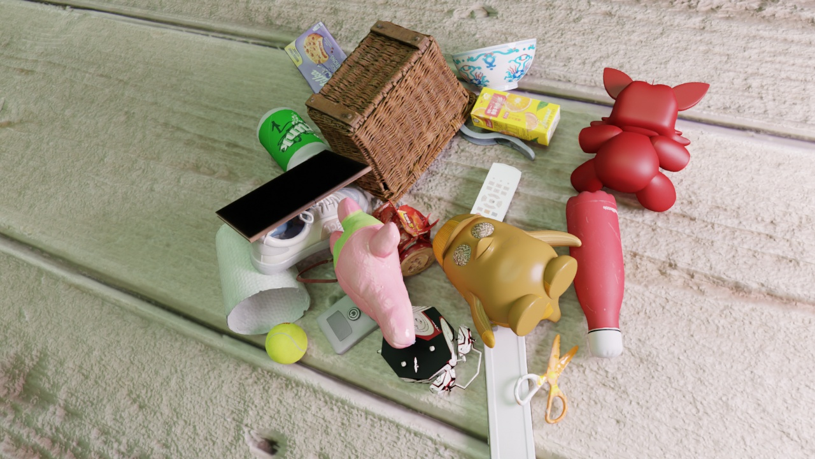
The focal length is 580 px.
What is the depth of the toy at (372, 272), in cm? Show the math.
Opposite edges: (345, 198), (408, 346)
True span across the view: about 23.2 cm
Span in pixels = sqrt((408 - 345)^2 + (346 - 198)^2) = 161 px
Distance from the camera = focal length * true span / span in pixels = 580 * 23.2 / 161 = 83.6 cm
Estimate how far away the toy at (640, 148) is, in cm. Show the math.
Opposite edges: (690, 82), (657, 212)
True span across the view: about 20.2 cm
Span in pixels = sqrt((690 - 657)^2 + (212 - 82)^2) = 134 px
Distance from the camera = focal length * true span / span in pixels = 580 * 20.2 / 134 = 87.4 cm
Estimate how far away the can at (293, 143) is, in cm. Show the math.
Opposite edges: (264, 114), (307, 159)
True span across the view: about 11.3 cm
Span in pixels = sqrt((307 - 264)^2 + (159 - 114)^2) = 62 px
Distance from the camera = focal length * true span / span in pixels = 580 * 11.3 / 62 = 105.7 cm
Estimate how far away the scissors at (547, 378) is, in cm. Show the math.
Opposite edges: (560, 336), (517, 402)
True span across the view: about 11.1 cm
Span in pixels = sqrt((560 - 517)^2 + (402 - 336)^2) = 79 px
Distance from the camera = focal length * true span / span in pixels = 580 * 11.1 / 79 = 81.5 cm
